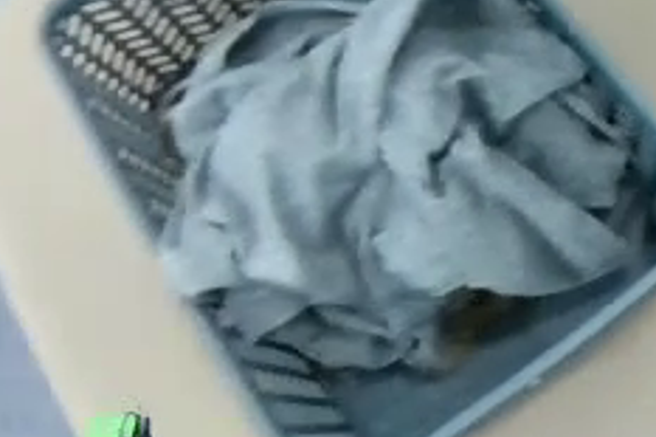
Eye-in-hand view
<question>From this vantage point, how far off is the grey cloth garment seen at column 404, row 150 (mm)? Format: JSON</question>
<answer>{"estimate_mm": 408}</answer>
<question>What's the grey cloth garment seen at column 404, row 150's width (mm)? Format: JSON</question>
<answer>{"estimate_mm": 210}</answer>
